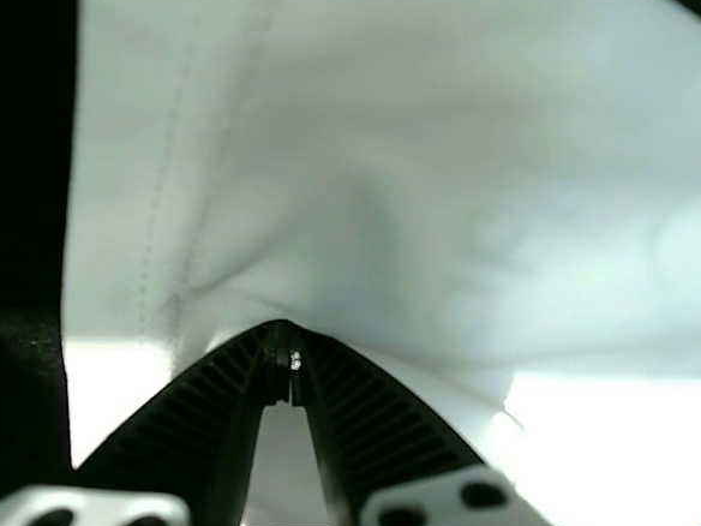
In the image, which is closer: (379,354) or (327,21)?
(327,21)

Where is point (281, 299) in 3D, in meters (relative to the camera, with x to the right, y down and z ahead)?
(-0.018, 0.010, 0.143)

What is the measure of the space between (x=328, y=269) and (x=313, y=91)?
45 millimetres

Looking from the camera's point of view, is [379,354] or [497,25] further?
[379,354]

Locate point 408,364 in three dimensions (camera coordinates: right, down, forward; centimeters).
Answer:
(1.6, 2.8, 15.4)

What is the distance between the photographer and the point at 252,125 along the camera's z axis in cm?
11.9

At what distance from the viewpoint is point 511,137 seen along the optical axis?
0.12 m

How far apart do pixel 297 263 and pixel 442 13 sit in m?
0.07

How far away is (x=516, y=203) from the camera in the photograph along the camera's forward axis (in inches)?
5.11

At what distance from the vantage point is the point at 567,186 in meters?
0.13

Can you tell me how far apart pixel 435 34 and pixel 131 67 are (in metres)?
0.06

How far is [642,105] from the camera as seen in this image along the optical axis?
11.8 centimetres

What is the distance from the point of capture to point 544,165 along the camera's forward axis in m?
0.12

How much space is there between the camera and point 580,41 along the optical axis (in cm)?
11.0

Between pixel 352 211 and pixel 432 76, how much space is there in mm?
36

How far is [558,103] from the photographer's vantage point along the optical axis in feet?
0.38

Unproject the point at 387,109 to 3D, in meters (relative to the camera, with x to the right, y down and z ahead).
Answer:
(0.008, -0.033, 0.118)

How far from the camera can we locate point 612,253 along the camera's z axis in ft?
0.45

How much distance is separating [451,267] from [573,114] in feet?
0.14
